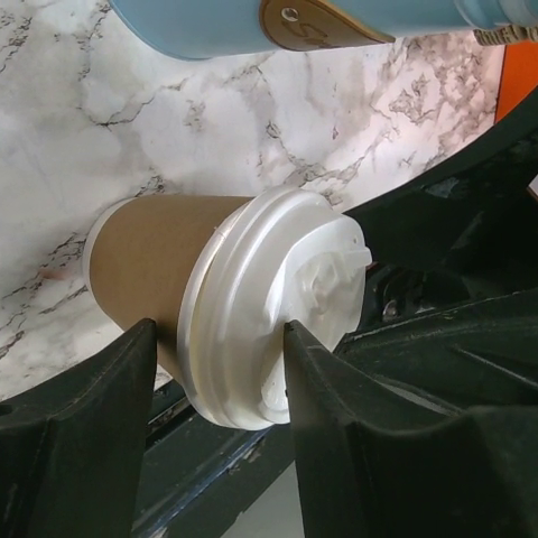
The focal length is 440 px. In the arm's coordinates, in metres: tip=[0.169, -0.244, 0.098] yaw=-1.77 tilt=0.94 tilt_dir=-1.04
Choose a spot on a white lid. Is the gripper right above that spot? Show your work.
White lid: at (286, 260)
Spot straight below the gripper: (219, 329)
Gap right in the picture: about 0.010 m
Gap up in the picture: about 0.026 m
Picture right, in the arm's axes = (cos(yaw), sin(yaw)) = (cos(-1.77), sin(-1.77)) = (-0.198, -0.980)
Picture up, in the arm's axes = (-sin(yaw), cos(yaw)) = (0.980, -0.198)
Move = gap right * picture right + gap up * picture up = 0.010 * (-0.198, -0.980) + 0.026 * (0.980, -0.198) = (0.024, -0.015) m
Goal = tip + move = (0.169, -0.244) + (0.024, -0.015) = (0.193, -0.259) m
Distance to move = sqrt(0.024^2 + (-0.015)^2) = 0.028 m
Lined up (within 0.02 m)? 0.028 >= 0.02, so no
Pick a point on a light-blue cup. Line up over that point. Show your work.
Light-blue cup: at (184, 28)
Spot straight below the gripper: (219, 329)
Gap right in the picture: about 0.033 m, after correcting for the viewing angle (in raw pixels, the point is left of the landing spot)
Gap up in the picture: about 0.105 m
Picture right, in the arm's axes = (cos(yaw), sin(yaw)) = (cos(-1.77), sin(-1.77)) = (-0.198, -0.980)
Picture up, in the arm's axes = (-sin(yaw), cos(yaw)) = (0.980, -0.198)
Move = gap right * picture right + gap up * picture up = 0.033 * (-0.198, -0.980) + 0.105 * (0.980, -0.198) = (0.096, -0.053) m
Goal = tip + move = (0.169, -0.244) + (0.096, -0.053) = (0.265, -0.297) m
Distance to move = sqrt(0.096^2 + (-0.053)^2) = 0.110 m
Lined up before the move (within 0.02 m)? 0.110 >= 0.02, so no
